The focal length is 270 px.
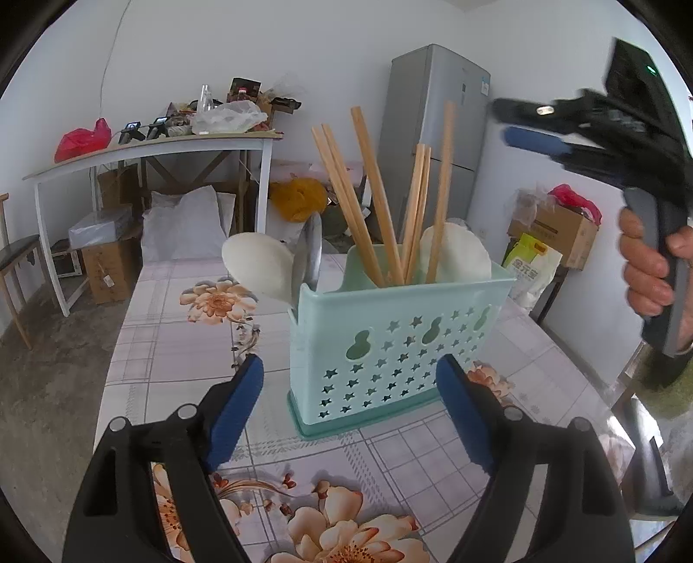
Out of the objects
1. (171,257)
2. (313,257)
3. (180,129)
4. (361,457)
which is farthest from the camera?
(171,257)

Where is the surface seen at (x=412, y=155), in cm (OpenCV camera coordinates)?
(43.9, -90.7, 157.3)

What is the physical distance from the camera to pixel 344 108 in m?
1.743

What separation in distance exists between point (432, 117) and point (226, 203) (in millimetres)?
1396

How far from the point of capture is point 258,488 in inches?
5.87

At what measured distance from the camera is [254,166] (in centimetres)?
166.8

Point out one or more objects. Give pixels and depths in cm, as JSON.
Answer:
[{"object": "mint green perforated utensil holder", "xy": [399, 342], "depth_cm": 17.2}, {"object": "metal spoon", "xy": [310, 256], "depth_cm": 13.6}, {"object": "white table", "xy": [147, 152], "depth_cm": 60.5}, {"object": "grey fridge", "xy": [438, 126], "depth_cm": 145.6}, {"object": "floral tablecloth", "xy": [182, 347], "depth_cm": 25.4}]

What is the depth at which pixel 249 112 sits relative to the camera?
72.6cm

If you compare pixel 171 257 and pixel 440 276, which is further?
pixel 171 257

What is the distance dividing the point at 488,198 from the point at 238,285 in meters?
1.931

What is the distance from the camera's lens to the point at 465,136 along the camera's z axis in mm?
1533

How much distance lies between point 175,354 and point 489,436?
0.964 feet

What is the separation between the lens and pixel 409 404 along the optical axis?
232mm

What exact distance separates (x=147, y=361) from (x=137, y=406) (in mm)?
61

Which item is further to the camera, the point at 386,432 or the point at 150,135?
the point at 150,135

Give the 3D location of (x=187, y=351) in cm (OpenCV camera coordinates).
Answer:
(-17.7, 6.5, 25.2)

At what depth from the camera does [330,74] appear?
155.2 centimetres

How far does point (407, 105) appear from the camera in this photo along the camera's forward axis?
5.008ft
